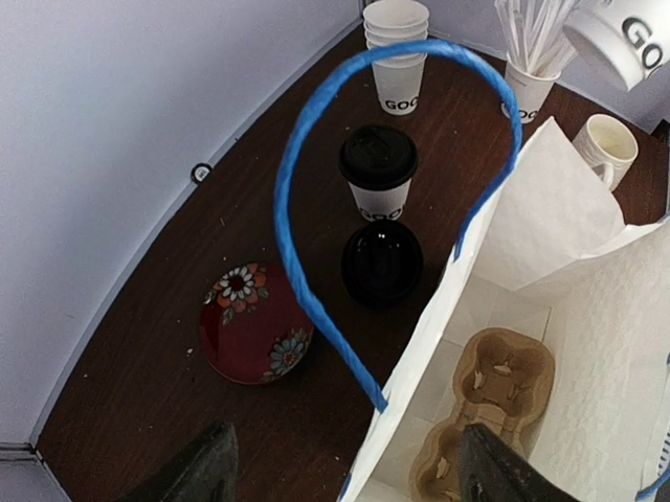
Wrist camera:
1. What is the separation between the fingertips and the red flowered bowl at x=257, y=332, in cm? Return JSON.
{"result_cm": 35}
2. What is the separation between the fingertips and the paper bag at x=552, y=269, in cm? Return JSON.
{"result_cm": 23}
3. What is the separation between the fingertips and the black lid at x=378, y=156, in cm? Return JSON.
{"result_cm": 32}
